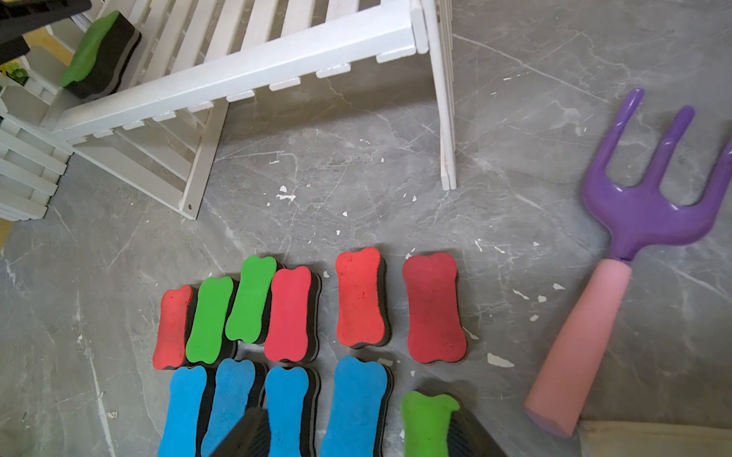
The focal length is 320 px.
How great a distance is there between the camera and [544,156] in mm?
258

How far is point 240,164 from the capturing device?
14.23 inches

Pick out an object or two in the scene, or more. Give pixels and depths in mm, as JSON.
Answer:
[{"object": "gray floor", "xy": [526, 84], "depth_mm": 289}, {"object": "white shelf", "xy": [283, 56], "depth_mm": 171}, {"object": "purple rake", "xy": [652, 207], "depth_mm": 213}]

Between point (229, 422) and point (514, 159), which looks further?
point (514, 159)

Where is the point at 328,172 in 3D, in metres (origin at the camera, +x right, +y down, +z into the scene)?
(-0.038, -0.052, 0.318)

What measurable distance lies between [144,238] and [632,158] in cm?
47.5

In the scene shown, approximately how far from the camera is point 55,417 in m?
0.304

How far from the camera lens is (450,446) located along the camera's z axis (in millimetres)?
92

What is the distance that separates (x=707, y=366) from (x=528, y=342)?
89 mm

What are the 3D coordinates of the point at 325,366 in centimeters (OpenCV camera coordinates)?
(-3.2, 10.2, 24.4)

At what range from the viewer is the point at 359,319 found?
230 millimetres

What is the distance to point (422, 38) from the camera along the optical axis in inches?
5.96

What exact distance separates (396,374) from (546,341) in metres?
0.101

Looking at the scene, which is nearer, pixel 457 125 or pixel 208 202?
pixel 457 125

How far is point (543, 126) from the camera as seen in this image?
0.268 meters

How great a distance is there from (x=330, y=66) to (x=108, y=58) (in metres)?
0.201

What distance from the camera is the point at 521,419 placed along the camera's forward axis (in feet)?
0.640

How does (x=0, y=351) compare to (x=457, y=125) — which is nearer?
(x=457, y=125)
